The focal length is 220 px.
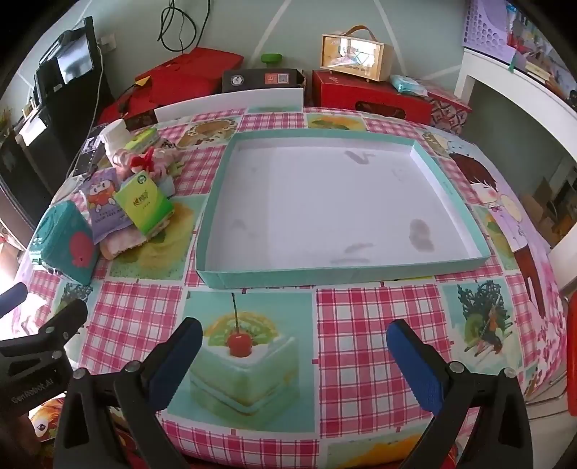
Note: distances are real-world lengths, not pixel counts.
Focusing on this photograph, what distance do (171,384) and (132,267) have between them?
189mm

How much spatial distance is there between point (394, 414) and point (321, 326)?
0.095 metres

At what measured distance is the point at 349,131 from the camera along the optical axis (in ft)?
0.934

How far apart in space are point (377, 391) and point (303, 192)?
0.213 meters

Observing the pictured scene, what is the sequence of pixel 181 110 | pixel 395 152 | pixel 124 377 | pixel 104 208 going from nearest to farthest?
pixel 124 377, pixel 104 208, pixel 395 152, pixel 181 110

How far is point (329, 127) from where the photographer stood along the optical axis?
34.8cm

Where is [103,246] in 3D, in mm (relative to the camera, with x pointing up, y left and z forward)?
(9, 227, 195)

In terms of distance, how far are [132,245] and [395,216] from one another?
296 millimetres

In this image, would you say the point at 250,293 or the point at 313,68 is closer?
the point at 250,293

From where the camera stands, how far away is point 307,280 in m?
0.177

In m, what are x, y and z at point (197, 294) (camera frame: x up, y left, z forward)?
(-0.036, 0.085, 0.184)

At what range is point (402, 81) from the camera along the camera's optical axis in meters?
0.423

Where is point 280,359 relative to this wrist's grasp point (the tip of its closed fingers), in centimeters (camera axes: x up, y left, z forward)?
(-4.2, 1.0, 2.3)

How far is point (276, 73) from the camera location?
391 mm

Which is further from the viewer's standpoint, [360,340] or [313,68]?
[313,68]

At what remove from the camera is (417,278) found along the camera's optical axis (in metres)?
0.187

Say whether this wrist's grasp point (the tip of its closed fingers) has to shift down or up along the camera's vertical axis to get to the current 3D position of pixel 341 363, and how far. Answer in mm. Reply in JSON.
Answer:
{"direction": "down", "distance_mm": 45}

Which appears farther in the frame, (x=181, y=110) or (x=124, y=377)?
(x=181, y=110)

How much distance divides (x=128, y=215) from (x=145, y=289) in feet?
0.268

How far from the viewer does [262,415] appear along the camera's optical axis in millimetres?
127

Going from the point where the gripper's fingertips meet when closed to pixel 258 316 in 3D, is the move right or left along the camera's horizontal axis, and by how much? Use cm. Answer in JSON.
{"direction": "left", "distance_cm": 2.8}

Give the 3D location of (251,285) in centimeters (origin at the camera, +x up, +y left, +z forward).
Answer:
(-2.6, 3.3, 18.0)

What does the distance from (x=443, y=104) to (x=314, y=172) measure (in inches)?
23.57

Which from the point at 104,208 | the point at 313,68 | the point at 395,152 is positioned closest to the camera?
the point at 104,208

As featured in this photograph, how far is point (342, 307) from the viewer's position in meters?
0.175

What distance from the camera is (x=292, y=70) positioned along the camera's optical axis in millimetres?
391

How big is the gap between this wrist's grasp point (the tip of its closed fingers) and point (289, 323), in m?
0.044
